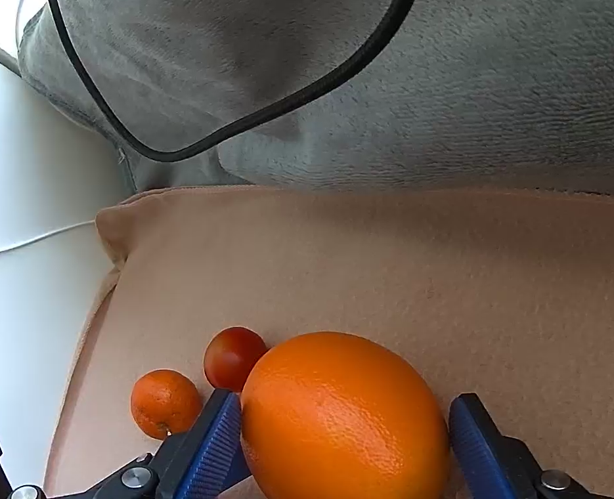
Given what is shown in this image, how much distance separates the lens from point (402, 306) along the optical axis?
0.158 meters

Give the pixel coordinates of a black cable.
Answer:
(391,12)

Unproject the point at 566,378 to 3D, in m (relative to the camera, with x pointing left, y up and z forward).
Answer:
(-0.083, -0.040, 0.105)

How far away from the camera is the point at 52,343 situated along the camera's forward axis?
317 millimetres

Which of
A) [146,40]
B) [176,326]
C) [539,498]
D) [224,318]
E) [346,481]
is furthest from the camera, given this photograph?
[176,326]

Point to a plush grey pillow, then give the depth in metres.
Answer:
(536,45), 0.068 metres

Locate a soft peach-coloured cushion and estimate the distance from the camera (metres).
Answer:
[569,327], 0.111 metres

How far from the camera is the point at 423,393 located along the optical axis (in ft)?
0.347

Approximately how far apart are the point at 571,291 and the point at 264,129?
5.89 inches

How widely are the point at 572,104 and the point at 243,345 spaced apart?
0.530 ft

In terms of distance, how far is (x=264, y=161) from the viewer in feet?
0.687

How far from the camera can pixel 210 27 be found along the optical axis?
0.122 metres

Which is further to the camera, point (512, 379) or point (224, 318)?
point (224, 318)

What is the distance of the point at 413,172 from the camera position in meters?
0.138

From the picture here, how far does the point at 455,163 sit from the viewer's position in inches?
4.73

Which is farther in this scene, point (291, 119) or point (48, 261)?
point (48, 261)

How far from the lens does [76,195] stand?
1.056 ft

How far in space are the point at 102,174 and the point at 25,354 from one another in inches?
7.06

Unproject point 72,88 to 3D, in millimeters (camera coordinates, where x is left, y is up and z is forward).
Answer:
(170, 121, 242)

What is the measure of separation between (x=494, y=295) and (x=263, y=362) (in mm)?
84

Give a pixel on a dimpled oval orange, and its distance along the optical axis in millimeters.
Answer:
(347,436), 94 millimeters
